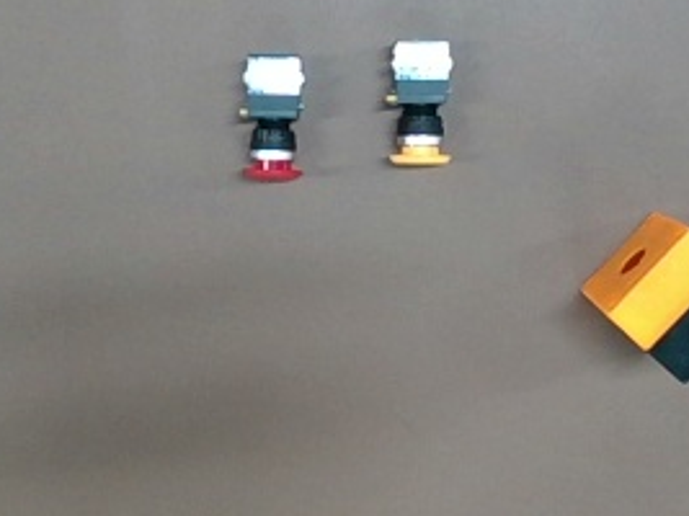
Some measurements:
Query: What's the z-distance of the point at 352,504 from the camera (meters)?
Result: about 0.691 meters
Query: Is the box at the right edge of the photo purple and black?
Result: No, it's yellow-orange and black.
Query: what is distance between the red button at pixel 272,122 and the point at 352,504
[meters]
Result: about 0.267 meters
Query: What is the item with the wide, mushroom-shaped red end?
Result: A push button.
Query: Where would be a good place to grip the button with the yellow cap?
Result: By its body, not the cap.
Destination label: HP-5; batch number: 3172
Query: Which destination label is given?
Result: HP-5
